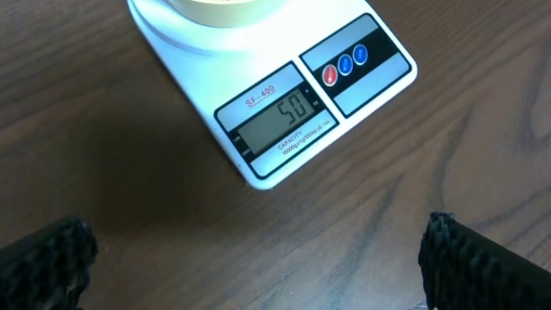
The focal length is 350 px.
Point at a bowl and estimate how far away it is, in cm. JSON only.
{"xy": [212, 12], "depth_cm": 21.3}
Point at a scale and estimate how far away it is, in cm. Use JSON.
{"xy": [285, 78], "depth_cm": 24.5}
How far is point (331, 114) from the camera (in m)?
0.242
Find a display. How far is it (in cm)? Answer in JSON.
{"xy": [290, 111], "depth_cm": 23.9}
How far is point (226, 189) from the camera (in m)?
0.237
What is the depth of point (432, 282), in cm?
9.5
